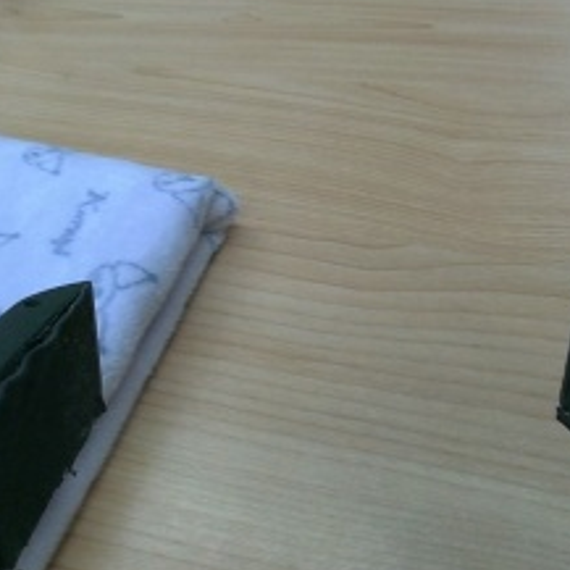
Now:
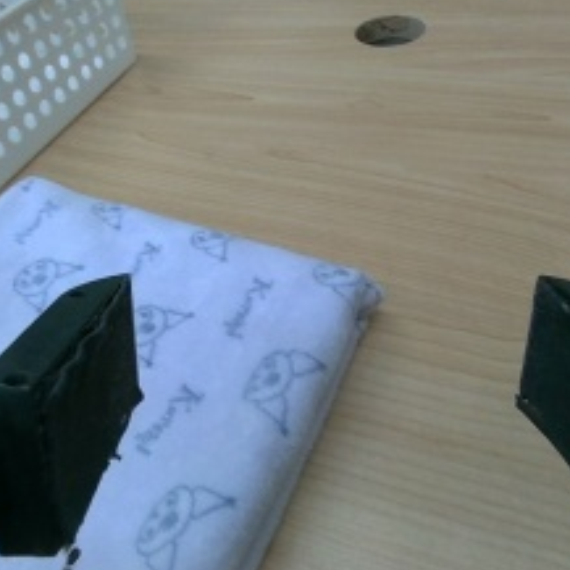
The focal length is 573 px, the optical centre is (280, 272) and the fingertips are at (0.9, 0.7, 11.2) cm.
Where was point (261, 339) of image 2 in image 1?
[89, 254]
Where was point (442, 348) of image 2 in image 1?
[304, 259]
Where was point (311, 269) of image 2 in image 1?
[152, 177]
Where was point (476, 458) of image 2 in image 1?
[332, 371]
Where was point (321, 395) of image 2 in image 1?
[154, 311]
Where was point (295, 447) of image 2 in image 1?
[117, 368]
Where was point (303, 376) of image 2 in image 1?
[128, 289]
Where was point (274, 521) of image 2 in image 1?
[99, 454]
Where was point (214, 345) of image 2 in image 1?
[37, 265]
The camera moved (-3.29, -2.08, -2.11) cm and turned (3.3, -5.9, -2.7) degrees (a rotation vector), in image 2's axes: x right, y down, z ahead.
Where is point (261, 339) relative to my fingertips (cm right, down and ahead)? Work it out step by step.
In image 1: (89, 254)
Lens distortion: small
With the camera's turn undone = (89, 254) rotated by (-3.3, 5.9, 2.7) degrees = (153, 280)
Disparity in x = 153 − 261 = -108 px
Pixels from centre = 153 − 280 = -127 px
Depth = (focal length × move right − pixels from centre × move ahead) / disparity = (573 × (-3.29) − (-127) × (-2.11)) / (-108) = (-1885.17 − 267.97) / (-108) = -2153.14 / (-108) = 19.9 cm
Right of the camera = (x − centre x) × depth / focal length = (261 − 280) × 19.9 / 573 = -0.7 cm
Down from the camera = (y − centre y) × depth / focal length = (339 − 272) × 19.9 / 573 = 2.3 cm
Offset = (right, down, depth) − fingertips = (-0.7, 2.3, 19.9) − (0.9, 0.7, 11.2) = (-1.6, 1.6, 8.7) cm
Between the fingers? no
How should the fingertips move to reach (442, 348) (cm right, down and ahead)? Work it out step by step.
In image 1: (304, 259)
Lens distortion: small
With the camera's turn undone = (304, 259) rotated by (-3.3, 5.9, 2.7) degrees = (363, 295)
Disparity in x = 363 − 442 = -79 px
Pixels from centre = 363 − 280 = 83 px
Depth = (focal length × move right − pixels from centre × move ahead) / disparity = (573 × (-3.29) − 83 × (-2.11)) / (-79) = (-1885.17 − (-175.13)) / (-79) = -1710.04 / (-79) = 21.6 cm
Right of the camera = (x − centre x) × depth / focal length = (442 − 280) × 21.6 / 573 = 6.1 cm
Down from the camera = (y − centre y) × depth / focal length = (348 − 272) × 21.6 / 573 = 2.9 cm
Offset = (right, down, depth) − fingertips = (6.1, 2.9, 21.6) − (0.9, 0.7, 11.2) = (5.2, 2.2, 10.4) cm
Between the fingers? no
